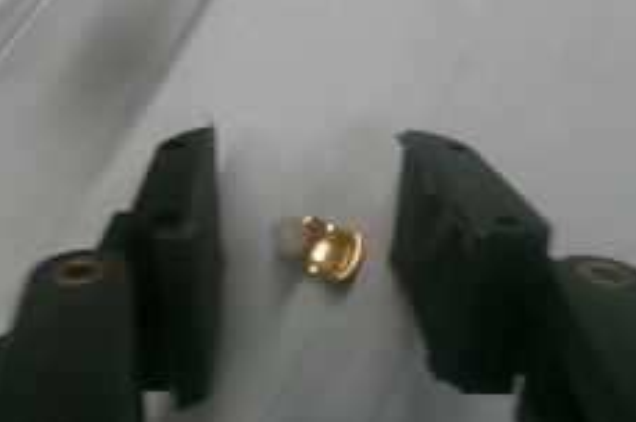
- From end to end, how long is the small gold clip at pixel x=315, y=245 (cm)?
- 1.6 cm.
